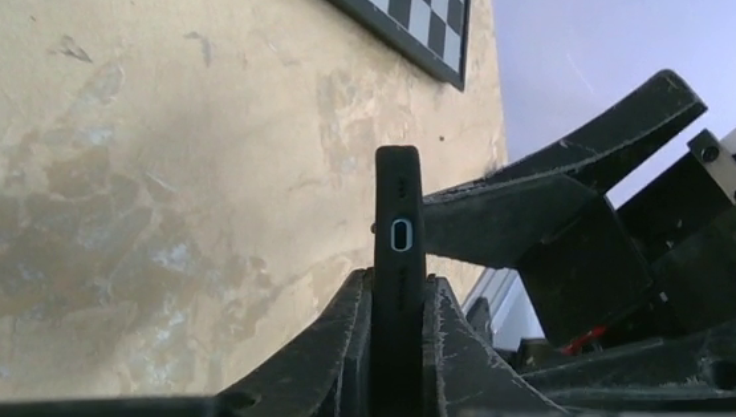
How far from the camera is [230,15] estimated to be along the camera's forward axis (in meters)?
0.32

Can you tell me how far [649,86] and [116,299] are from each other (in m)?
0.24

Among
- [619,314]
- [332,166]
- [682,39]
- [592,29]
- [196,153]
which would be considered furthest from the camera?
[592,29]

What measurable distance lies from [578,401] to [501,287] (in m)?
0.60

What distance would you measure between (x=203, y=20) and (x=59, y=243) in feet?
0.43

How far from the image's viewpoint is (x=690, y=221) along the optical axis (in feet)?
0.65

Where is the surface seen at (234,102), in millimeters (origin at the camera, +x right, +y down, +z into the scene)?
(-74, -59, 329)

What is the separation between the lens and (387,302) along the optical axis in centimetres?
12.5

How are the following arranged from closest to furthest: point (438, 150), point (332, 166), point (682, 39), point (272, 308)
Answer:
1. point (272, 308)
2. point (332, 166)
3. point (438, 150)
4. point (682, 39)

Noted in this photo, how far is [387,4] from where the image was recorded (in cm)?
42.7

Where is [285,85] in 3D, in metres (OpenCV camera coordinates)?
(-0.051, -0.077, 0.365)

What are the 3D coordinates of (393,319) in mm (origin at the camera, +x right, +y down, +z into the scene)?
(6, 24, 123)

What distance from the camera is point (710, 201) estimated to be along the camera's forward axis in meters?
0.19

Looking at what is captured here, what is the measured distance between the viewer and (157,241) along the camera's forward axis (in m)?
0.29

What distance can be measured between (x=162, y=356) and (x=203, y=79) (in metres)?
0.14

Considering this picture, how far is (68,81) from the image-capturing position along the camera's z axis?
24.9cm

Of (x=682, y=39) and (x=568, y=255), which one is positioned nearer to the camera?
(x=568, y=255)

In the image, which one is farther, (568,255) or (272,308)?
(272,308)

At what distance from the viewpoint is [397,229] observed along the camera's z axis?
13.6 cm

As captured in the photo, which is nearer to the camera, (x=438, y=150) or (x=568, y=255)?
(x=568, y=255)

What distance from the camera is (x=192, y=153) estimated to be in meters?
0.30

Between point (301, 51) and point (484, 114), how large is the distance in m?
0.35

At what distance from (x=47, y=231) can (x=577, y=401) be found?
213 millimetres
